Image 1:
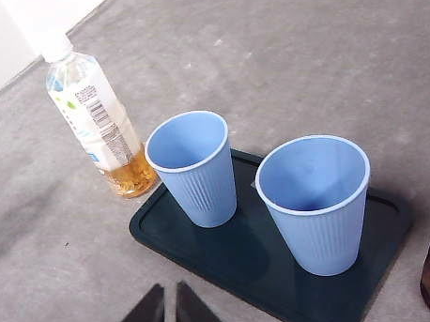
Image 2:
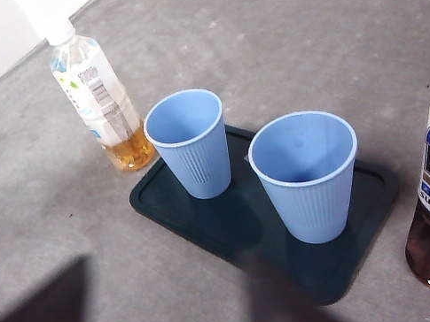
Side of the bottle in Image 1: left.
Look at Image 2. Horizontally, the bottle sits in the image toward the left.
